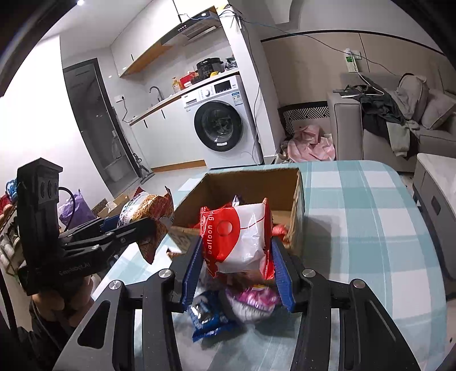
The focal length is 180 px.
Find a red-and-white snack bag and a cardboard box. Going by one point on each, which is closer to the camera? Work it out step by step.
Red-and-white snack bag: at (236, 233), depth ≈ 11.5 cm
Cardboard box: at (279, 184), depth ≈ 34.9 cm
Compare the depths: 11.5 < 34.9
Answer: red-and-white snack bag
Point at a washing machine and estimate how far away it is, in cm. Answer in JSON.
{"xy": [217, 108], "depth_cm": 161.4}
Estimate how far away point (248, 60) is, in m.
1.310
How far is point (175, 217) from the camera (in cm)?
31.9
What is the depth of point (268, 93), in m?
1.636
